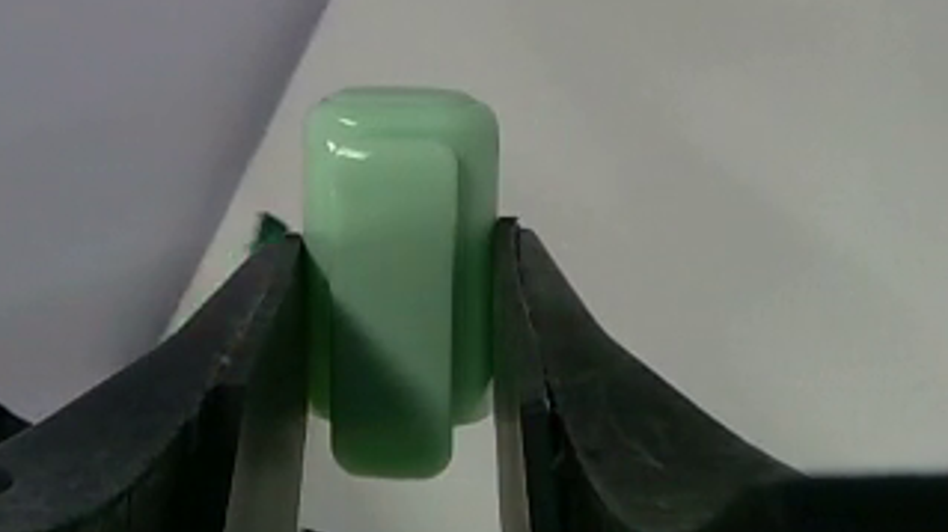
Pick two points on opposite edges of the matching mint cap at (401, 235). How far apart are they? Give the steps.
Actual span ~ 4.8 cm
Edges: (401, 87), (401, 479)
Span in pixels = 479 - 87 = 392 px
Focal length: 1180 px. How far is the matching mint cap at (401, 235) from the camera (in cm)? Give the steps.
Distance = focal length * actual span / span in pixels = 1180 * 4.8 / 392 = 14.4 cm
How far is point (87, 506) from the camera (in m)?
0.068
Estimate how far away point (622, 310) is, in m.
0.390
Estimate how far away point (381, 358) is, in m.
0.139
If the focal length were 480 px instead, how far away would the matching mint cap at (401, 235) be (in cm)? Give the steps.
Distance = focal length * actual span / span in pixels = 480 * 4.8 / 392 = 5.9 cm
